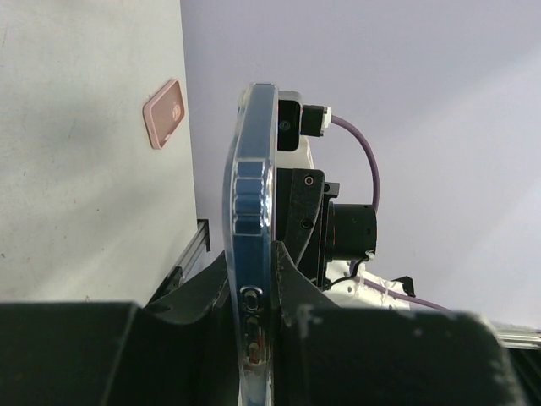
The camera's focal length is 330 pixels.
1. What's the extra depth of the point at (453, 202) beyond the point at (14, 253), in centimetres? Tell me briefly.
Roughly 52.1 centimetres farther from the camera.
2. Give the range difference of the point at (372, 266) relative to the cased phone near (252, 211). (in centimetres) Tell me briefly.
Around 80.9 centimetres deeper.
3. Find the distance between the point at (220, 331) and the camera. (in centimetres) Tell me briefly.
The point at (220, 331) sits about 7.6 centimetres away.
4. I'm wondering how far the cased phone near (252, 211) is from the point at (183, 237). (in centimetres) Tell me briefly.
Roughly 65.4 centimetres.
